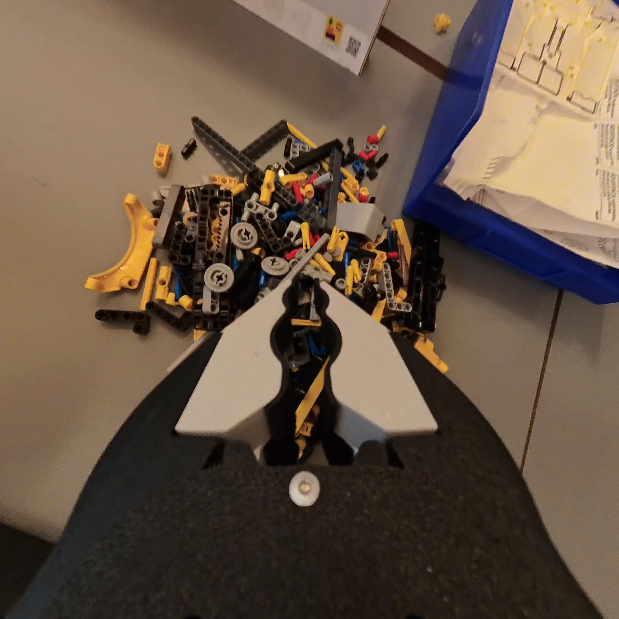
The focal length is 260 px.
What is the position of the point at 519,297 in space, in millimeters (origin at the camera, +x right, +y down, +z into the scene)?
(206, -12, 254)

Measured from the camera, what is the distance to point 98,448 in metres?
0.167

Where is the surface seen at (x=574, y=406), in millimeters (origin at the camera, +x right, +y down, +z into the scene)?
(249, 91, 244)

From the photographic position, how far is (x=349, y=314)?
0.105 m

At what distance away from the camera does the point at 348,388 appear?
0.243ft

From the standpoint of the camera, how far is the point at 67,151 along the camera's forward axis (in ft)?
0.642

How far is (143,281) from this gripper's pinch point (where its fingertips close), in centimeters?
12.7

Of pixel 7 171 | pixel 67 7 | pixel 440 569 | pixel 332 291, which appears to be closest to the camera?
pixel 440 569

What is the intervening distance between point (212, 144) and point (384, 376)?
0.229m

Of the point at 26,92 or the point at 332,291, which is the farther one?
the point at 26,92

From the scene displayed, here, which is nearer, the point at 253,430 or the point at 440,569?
the point at 440,569

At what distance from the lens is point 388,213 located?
0.242 meters

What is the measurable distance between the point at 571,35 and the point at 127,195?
1.324 feet

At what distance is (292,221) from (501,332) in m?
0.217

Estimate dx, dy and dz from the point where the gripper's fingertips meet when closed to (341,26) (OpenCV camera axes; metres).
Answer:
(0.031, -0.245, 0.087)

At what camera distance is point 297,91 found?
0.809 ft

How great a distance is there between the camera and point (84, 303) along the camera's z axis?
180 mm

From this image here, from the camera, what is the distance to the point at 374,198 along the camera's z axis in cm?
23.5

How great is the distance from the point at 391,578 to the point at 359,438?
0.097 feet

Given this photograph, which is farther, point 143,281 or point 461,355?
point 461,355

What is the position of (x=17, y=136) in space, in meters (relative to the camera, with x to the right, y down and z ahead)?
(-0.214, -0.127, 0.190)

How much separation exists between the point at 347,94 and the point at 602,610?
506mm

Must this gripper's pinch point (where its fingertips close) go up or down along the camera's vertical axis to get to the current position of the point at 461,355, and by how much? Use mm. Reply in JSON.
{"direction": "down", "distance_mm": 56}

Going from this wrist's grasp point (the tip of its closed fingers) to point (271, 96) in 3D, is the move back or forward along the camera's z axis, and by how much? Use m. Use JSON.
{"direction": "forward", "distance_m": 0.088}

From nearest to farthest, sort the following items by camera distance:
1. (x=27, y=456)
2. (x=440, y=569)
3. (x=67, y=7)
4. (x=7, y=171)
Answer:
(x=440, y=569) < (x=27, y=456) < (x=7, y=171) < (x=67, y=7)

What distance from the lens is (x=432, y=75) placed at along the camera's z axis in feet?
0.936

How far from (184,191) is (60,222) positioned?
0.288ft
